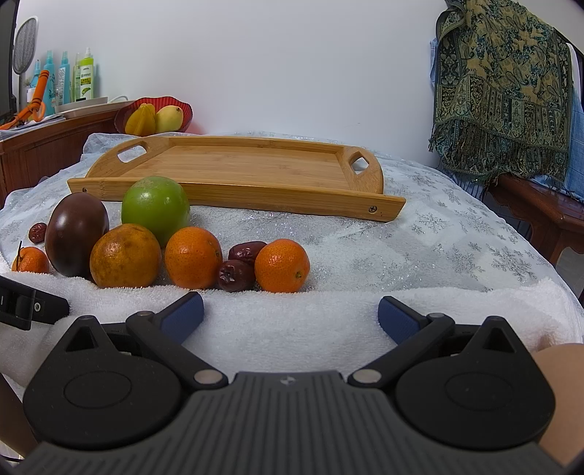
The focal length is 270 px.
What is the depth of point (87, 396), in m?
0.039
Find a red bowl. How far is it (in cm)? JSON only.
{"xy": [132, 106], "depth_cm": 62.0}
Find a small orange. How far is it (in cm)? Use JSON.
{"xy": [283, 264], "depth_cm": 16.0}
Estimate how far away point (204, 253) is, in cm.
15.8
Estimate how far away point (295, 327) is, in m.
0.134
